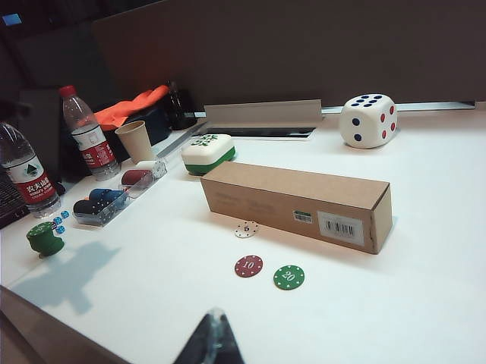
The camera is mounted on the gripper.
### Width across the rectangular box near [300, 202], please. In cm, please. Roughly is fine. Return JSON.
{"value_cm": 9}

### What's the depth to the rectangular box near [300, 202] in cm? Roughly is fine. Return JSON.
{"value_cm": 46}

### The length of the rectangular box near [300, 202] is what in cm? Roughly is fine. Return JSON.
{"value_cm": 29}

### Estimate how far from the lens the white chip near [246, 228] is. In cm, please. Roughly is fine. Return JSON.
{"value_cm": 53}

